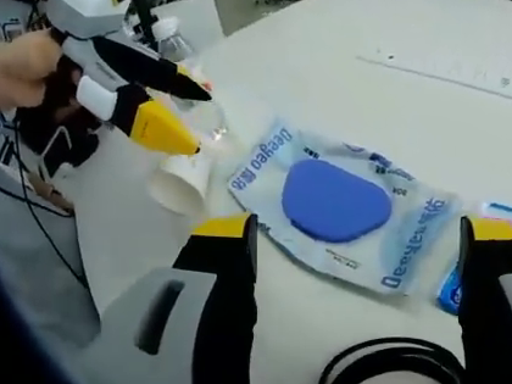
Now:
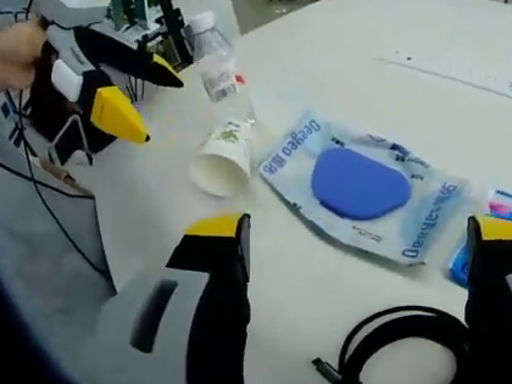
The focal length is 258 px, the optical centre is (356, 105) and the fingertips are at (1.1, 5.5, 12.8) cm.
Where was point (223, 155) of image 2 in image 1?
[174, 172]
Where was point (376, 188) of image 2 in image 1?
[352, 205]
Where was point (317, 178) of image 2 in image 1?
[288, 195]
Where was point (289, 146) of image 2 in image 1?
[258, 159]
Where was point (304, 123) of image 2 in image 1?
[274, 133]
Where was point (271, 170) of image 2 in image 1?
[239, 185]
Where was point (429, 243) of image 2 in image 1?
[413, 269]
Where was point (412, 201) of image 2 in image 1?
[394, 220]
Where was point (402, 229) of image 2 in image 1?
[383, 253]
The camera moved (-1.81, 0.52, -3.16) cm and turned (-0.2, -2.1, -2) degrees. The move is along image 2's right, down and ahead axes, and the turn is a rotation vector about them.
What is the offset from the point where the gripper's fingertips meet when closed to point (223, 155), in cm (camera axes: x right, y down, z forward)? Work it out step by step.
Match in image 1: (174, 172)
Lens distortion: too large to triangulate
Depth by eye ≈ 23.5 cm
Right of the camera ≈ -13.5 cm
Down from the camera ≈ 5.1 cm
From the fingertips = (right, down, depth) − fingertips = (-13.5, 5.1, 23.5) − (1.1, 5.5, 12.8) = (-14.6, -0.4, 10.7) cm
Is that point where the fingertips would close? no
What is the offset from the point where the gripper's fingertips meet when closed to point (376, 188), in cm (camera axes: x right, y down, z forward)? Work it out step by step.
Match in image 1: (352, 205)
Lens distortion: small
Corrected for the turn = (352, 205) rotated by (0.2, 2.1, 2) degrees = (358, 204)
Parallax in x = 358 − 376 = -18 px
Pixels from centre = 358 − 356 = 2 px
Depth = (focal length × move right − pixels from centre × move ahead) / parallax = (258 × (-1.81) − 2 × (-3.16)) / (-18) = (-466.98 − (-6.32)) / (-18) = -460.66 / (-18) = 25.6 cm
Right of the camera ≈ 2.0 cm
Down from the camera ≈ 8.5 cm
From the fingertips = (right, down, depth) − fingertips = (2.0, 8.5, 25.6) − (1.1, 5.5, 12.8) = (0.9, 3.0, 12.8) cm
Is that point where the fingertips would close? no
